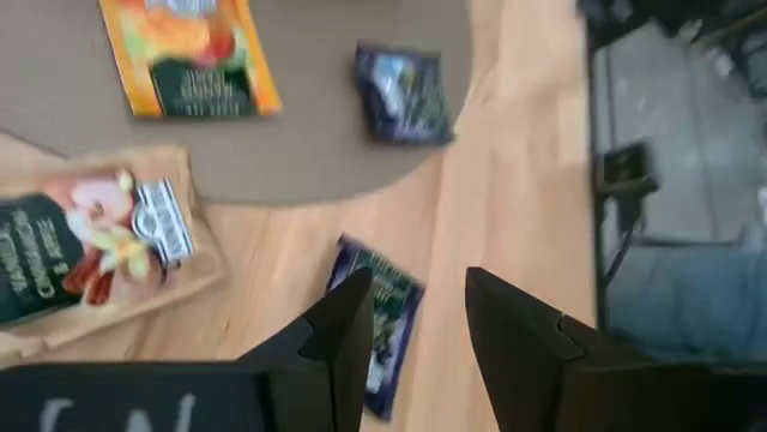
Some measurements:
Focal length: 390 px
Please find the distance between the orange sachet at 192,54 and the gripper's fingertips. Approx. 6.1 in
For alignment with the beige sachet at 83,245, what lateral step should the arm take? 4.8 in to the left
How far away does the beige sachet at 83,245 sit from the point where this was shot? Approx. 5.6 in
